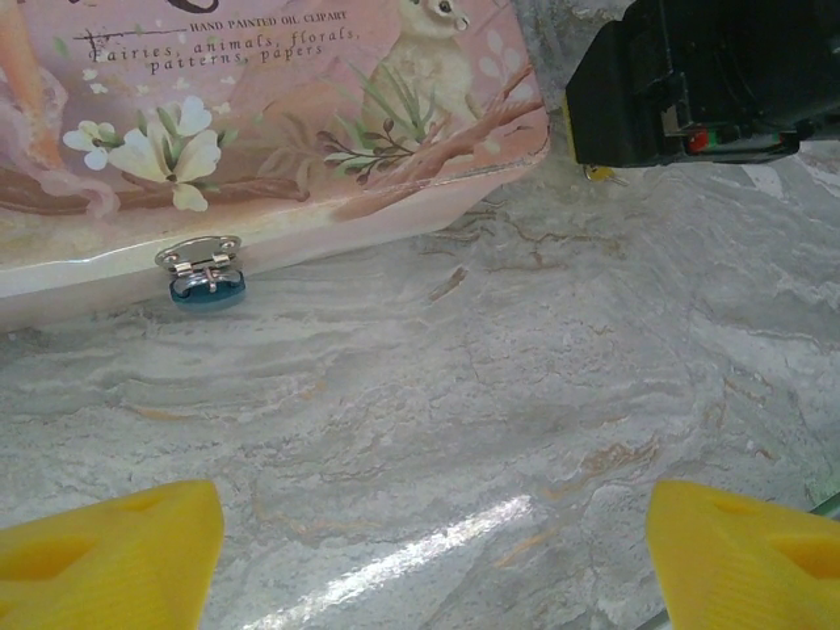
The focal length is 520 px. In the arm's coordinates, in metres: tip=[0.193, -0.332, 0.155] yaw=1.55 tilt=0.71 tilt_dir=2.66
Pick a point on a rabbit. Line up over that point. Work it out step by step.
Rabbit: at (424, 58)
Spot straight below the gripper: (320, 450)
Offset right in the image ≈ 0.016 m
Offset up in the image ≈ 0.129 m
Image right, in the arm's axes = (cos(yaw), sin(yaw)) = (cos(1.55), sin(1.55)) = (0.021, 1.000)
Image up, in the arm's axes = (-sin(yaw), cos(yaw)) = (-1.000, 0.021)
Move = offset right × image right + offset up × image up = 0.016 × (0.021, 1.000) + 0.129 × (-1.000, 0.021) = (-0.129, 0.019) m
Goal = tip + move = (0.193, -0.332) + (-0.129, 0.019) = (0.064, -0.313) m
Length of the move = √((-0.129)² + 0.019²) = 0.130 m
Lined up to begin with (within 0.02 m)? 0.130 ≥ 0.02, so no
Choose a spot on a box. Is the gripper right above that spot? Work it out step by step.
Box: at (305, 130)
Spot straight below the gripper: (320, 450)
Offset right in the image ≈ -0.020 m
Offset up in the image ≈ 0.098 m
Image right, in the arm's axes = (cos(yaw), sin(yaw)) = (cos(1.55), sin(1.55)) = (0.021, 1.000)
Image up, in the arm's axes = (-sin(yaw), cos(yaw)) = (-1.000, 0.021)
Move = offset right × image right + offset up × image up = -0.020 × (0.021, 1.000) + 0.098 × (-1.000, 0.021) = (-0.098, -0.018) m
Goal = tip + move = (0.193, -0.332) + (-0.098, -0.018) = (0.095, -0.350) m
Length of the move = √((-0.098)² + (-0.018)²) = 0.100 m
Lined up (within 0.02 m)? 0.100 ≥ 0.02, so no
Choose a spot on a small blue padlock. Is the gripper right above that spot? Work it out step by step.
Small blue padlock: at (208, 285)
Spot straight below the gripper: (320, 450)
Offset right in the image ≈ -0.045 m
Offset up in the image ≈ 0.058 m
Image right, in the arm's axes = (cos(yaw), sin(yaw)) = (cos(1.55), sin(1.55)) = (0.021, 1.000)
Image up, in the arm's axes = (-sin(yaw), cos(yaw)) = (-1.000, 0.021)
Move = offset right × image right + offset up × image up = -0.045 × (0.021, 1.000) + 0.058 × (-1.000, 0.021) = (-0.059, -0.044) m
Goal = tip + move = (0.193, -0.332) + (-0.059, -0.044) = (0.134, -0.376) m
Length of the move = √((-0.059)² + (-0.044)²) = 0.074 m
Lined up (within 0.02 m)? 0.074 ≥ 0.02, so no
